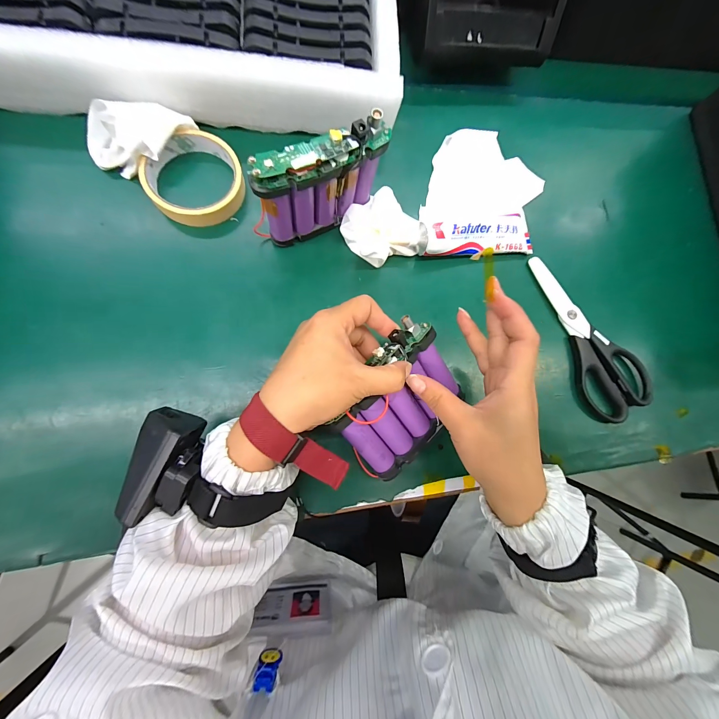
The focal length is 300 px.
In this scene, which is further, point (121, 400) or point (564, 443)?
point (564, 443)

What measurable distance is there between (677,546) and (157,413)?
167.7 cm

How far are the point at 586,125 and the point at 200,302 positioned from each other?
0.515 meters

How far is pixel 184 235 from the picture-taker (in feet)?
0.985

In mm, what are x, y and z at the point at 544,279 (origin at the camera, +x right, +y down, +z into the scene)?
(206, -89, 336)

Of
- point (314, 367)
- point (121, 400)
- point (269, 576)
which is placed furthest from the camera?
point (121, 400)

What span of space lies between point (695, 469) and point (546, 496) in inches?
57.34

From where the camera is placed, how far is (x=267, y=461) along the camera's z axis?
0.637ft

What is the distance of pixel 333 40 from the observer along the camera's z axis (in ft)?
0.971

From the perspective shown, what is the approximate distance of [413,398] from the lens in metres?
0.253

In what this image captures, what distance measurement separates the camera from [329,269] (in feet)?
1.003

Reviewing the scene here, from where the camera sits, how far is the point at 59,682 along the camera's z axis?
0.179 m

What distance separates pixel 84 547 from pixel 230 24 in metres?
0.472

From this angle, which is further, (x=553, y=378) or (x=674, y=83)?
(x=674, y=83)

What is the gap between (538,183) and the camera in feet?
1.172

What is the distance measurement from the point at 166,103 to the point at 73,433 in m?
0.302

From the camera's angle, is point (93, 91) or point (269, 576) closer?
point (269, 576)

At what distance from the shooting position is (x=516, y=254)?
13.48 inches

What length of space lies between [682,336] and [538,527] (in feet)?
1.186

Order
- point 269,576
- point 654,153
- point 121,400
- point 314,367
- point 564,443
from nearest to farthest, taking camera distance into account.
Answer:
point 314,367, point 269,576, point 121,400, point 564,443, point 654,153

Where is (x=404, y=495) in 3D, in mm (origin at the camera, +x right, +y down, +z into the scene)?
(41, 124, 276)

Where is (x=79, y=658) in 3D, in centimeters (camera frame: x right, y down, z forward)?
(-17.3, 18.4, 18.6)

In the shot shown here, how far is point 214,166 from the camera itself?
326mm
